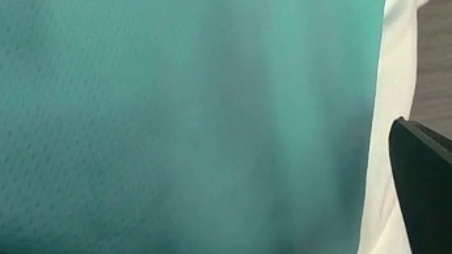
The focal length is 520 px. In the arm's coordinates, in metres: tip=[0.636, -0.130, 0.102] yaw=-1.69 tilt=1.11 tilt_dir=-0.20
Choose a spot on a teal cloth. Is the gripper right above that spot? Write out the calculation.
Teal cloth: at (7, 106)
Spot straight below the gripper: (242, 129)
Gap right in the image ≈ -0.047 m
Gap up in the image ≈ -0.004 m
Image right, in the arm's axes = (cos(yaw), sin(yaw)) = (cos(-1.69), sin(-1.69)) = (-0.119, -0.993)
Image up, in the arm's axes = (-sin(yaw), cos(yaw)) = (0.993, -0.119)
Move = gap right × image right + gap up × image up = -0.047 × (-0.119, -0.993) + (-0.004) × (0.993, -0.119) = (0.002, 0.047) m
Target = tip + move = (0.636, -0.130) + (0.002, 0.047) = (0.638, -0.083) m
Distance to move = √(0.002² + 0.047²) = 0.047 m
Lined up (within 0.02 m)? 0.047 ≥ 0.02, so no
